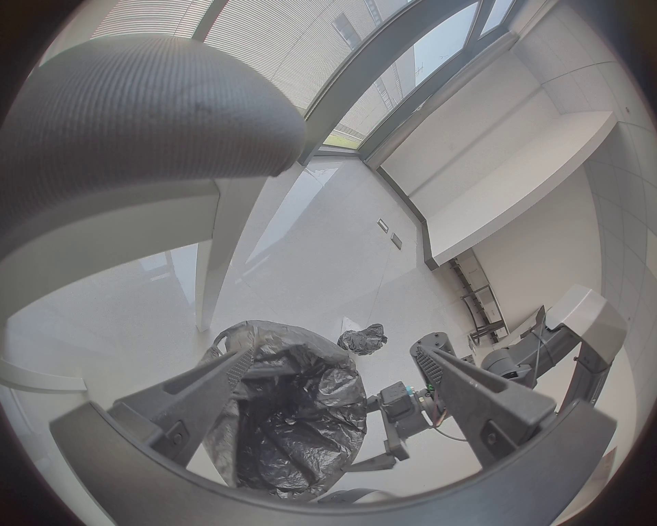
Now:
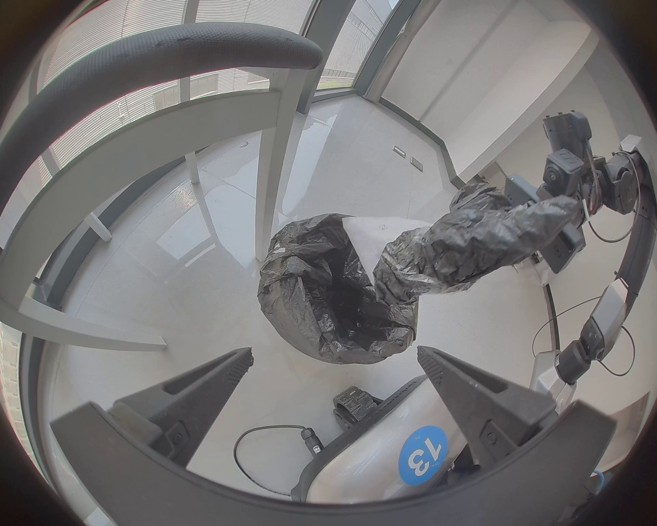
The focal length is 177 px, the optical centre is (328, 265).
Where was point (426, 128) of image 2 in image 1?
[413, 205]
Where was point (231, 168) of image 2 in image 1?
hidden
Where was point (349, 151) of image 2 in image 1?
[334, 215]
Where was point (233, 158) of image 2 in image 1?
hidden
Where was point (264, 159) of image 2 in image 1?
[201, 257]
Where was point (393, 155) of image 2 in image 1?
[376, 228]
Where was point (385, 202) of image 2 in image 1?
[355, 280]
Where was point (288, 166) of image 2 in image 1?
[266, 218]
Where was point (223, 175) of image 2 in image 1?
hidden
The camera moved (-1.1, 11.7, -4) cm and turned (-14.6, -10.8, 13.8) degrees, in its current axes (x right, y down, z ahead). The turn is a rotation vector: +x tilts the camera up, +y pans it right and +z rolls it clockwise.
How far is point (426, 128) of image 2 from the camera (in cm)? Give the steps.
Match in image 1: (413, 205)
Lens distortion: too large to triangulate
Depth ≈ 185.0 cm
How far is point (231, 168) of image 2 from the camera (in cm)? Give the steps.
Match in image 1: hidden, so can't triangulate
Depth ≈ 55.4 cm
